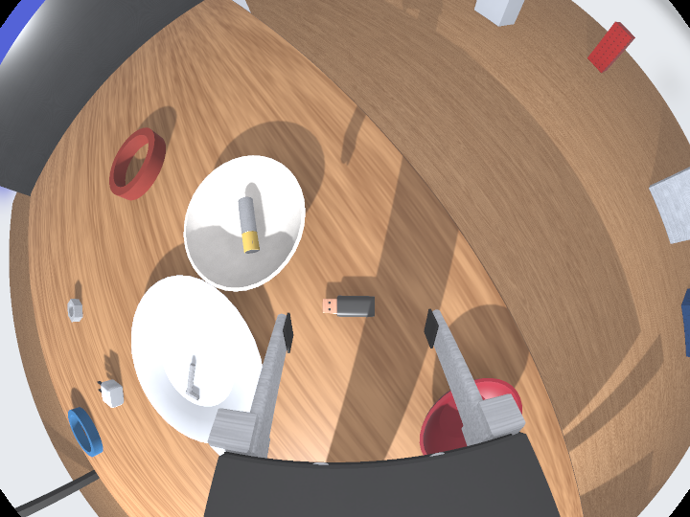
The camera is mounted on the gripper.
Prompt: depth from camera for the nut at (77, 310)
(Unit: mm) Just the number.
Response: 239

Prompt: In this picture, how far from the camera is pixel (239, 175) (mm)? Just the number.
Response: 224

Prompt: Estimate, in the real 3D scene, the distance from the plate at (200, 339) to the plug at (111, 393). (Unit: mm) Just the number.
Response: 190

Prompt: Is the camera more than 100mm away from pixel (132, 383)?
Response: yes

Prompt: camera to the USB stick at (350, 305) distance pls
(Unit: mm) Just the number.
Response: 204

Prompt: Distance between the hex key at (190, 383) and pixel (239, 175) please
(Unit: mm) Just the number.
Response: 216

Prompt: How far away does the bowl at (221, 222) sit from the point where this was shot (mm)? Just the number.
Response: 231

